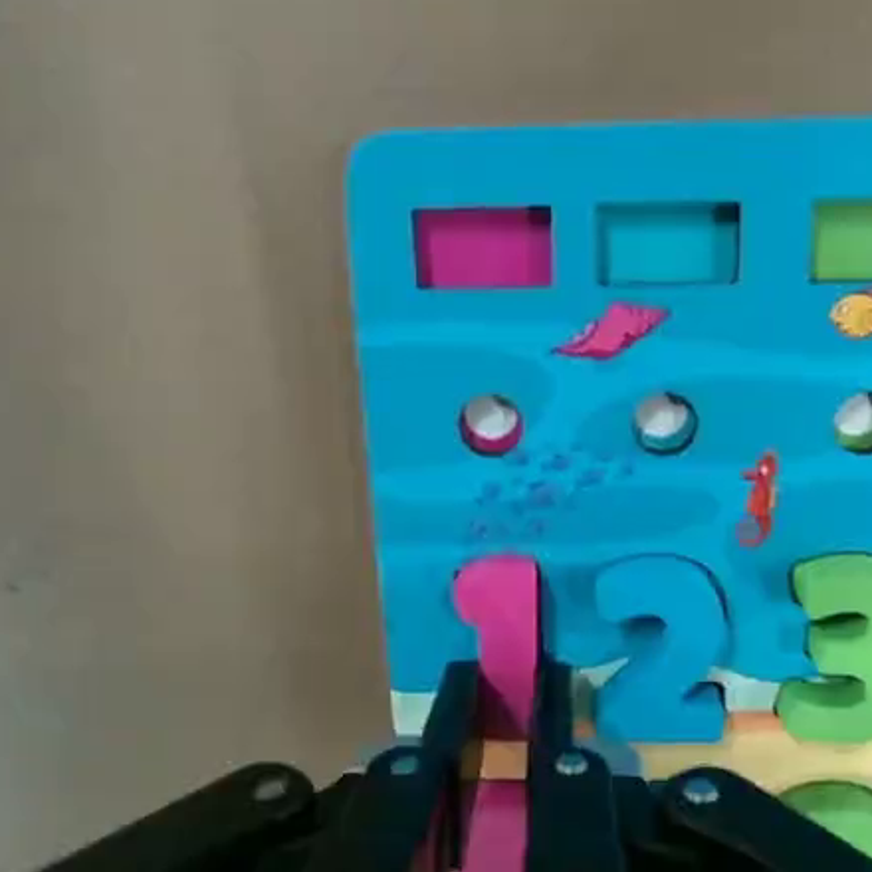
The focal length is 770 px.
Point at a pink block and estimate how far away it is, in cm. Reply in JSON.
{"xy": [494, 587], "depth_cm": 14.3}
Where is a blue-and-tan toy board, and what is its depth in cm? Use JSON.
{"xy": [811, 399], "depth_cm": 13.4}
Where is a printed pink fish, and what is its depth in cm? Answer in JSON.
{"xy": [625, 324], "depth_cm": 13.2}
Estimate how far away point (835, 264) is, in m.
0.129
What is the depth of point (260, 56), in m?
0.132
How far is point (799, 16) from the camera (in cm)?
12.6
